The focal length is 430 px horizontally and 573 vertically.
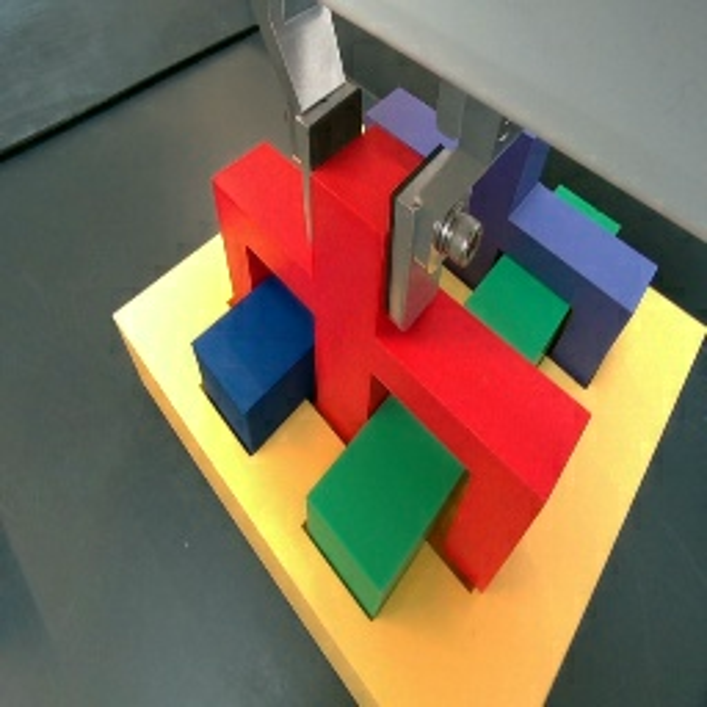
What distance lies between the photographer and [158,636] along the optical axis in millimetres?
207

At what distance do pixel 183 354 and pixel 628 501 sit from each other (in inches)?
8.44

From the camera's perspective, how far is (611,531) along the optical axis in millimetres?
184

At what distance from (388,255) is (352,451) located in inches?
2.50

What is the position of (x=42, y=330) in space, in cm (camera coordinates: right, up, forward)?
(-20.1, 1.1, 28.4)

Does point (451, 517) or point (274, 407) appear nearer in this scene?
point (451, 517)

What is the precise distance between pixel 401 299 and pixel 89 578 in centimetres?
19.6

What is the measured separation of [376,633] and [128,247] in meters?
0.27

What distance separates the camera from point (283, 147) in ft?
1.25

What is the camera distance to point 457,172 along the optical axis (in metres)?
0.11

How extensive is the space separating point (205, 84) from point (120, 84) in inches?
3.02

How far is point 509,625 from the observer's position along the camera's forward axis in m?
0.17

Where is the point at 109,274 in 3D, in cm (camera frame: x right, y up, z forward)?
(-17.0, 4.2, 30.7)

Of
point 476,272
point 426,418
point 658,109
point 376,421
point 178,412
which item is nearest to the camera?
point 658,109

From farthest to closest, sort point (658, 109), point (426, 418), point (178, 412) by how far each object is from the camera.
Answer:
point (178, 412) > point (426, 418) > point (658, 109)

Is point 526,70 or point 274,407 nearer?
point 526,70

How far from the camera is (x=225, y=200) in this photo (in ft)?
0.61

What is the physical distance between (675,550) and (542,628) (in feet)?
0.42

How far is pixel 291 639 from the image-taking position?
209 millimetres

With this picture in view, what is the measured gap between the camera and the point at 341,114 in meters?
0.13

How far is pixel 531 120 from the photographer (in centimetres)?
7.0

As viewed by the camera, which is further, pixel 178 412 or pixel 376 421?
pixel 178 412

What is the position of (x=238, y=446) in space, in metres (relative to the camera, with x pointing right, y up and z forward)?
(-0.048, -0.032, 0.195)
